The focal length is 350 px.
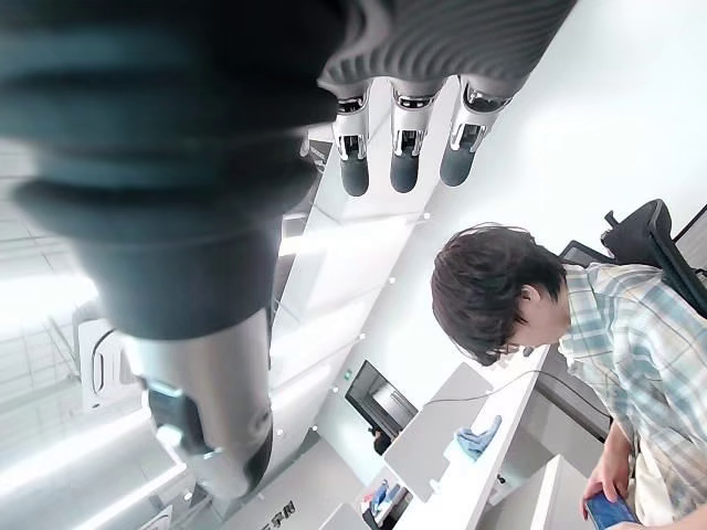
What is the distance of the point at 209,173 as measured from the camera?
0.052m

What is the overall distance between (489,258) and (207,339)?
559 millimetres

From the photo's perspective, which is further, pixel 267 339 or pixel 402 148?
pixel 402 148

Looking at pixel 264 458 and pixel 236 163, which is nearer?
pixel 236 163

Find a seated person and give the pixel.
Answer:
(519,298)

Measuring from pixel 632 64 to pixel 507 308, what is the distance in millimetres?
2156

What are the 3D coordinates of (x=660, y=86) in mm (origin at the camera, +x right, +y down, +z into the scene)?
(1653, -1002, 1759)

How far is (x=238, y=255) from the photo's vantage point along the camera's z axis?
0.061 metres

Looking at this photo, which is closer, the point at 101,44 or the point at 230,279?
the point at 101,44

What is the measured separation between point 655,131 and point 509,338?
204.2 centimetres

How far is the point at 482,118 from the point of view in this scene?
0.133m

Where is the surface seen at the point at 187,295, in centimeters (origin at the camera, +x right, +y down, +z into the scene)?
(-2.6, 0.2, 6.0)

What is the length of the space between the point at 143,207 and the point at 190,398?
39mm

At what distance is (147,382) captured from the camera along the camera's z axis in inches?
2.79

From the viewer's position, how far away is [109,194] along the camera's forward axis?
51 millimetres

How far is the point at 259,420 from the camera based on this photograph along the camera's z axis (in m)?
0.081

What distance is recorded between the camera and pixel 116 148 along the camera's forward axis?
1.86 inches

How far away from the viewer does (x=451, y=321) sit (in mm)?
588
